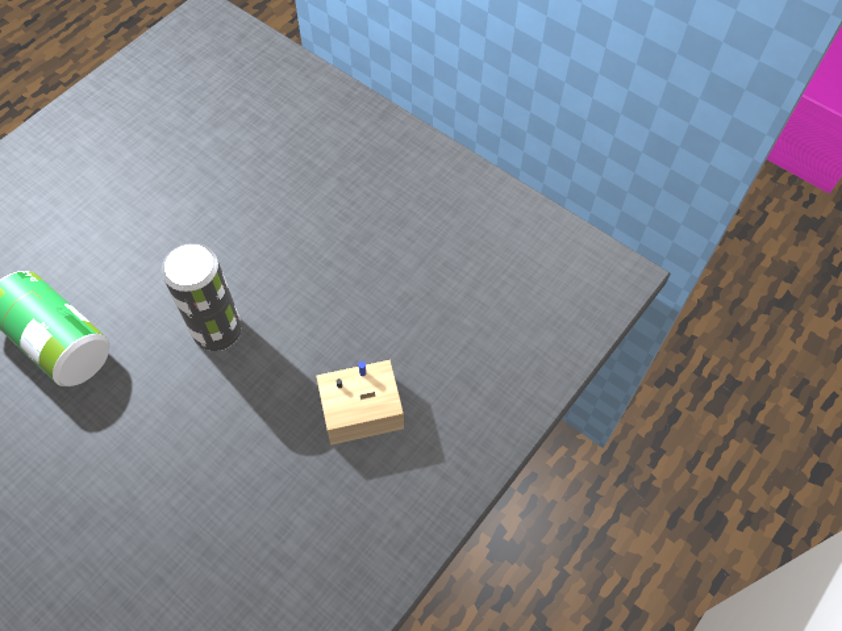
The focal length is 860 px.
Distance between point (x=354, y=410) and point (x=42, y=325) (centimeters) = 32.1
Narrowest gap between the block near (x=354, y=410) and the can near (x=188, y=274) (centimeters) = 10.7
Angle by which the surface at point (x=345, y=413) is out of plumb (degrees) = 90
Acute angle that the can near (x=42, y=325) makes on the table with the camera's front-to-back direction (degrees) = 50
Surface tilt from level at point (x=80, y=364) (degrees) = 90
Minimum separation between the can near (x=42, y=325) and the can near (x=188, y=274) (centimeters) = 8.0
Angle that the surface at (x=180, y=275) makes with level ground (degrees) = 0
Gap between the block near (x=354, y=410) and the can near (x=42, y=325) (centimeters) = 22.0
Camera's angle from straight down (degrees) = 29
